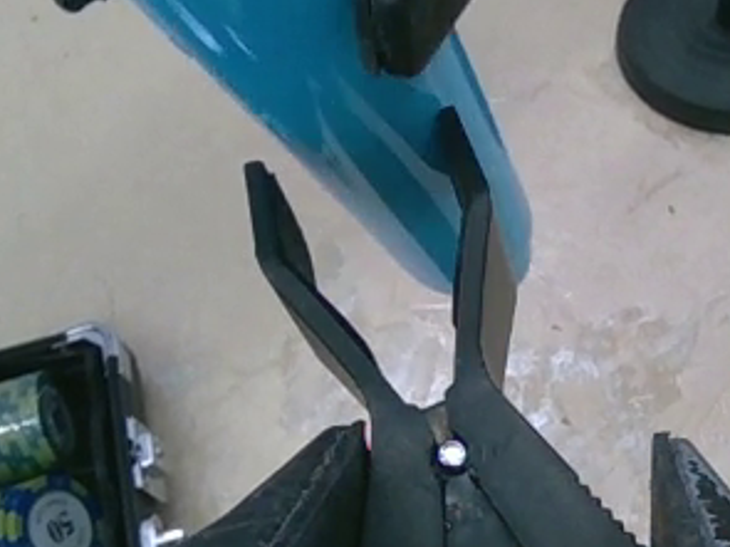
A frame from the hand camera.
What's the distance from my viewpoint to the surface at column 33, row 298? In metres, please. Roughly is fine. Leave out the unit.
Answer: 0.50
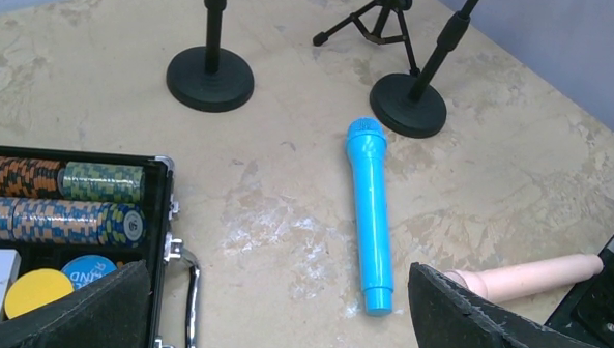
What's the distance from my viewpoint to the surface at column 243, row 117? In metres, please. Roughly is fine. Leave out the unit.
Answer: 0.55
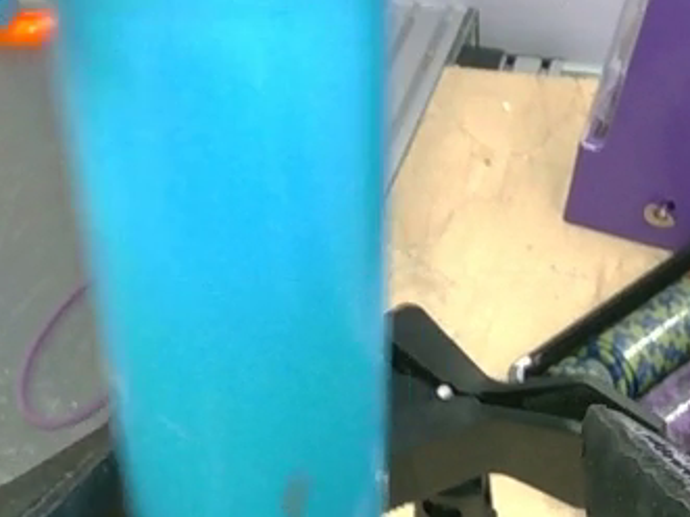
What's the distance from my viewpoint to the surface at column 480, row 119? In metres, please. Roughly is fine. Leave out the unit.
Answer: 0.70
